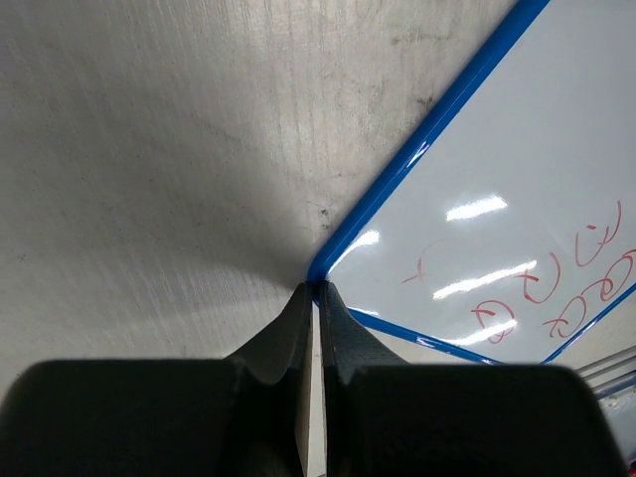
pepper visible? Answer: no
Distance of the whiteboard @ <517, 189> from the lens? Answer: 6.0 in
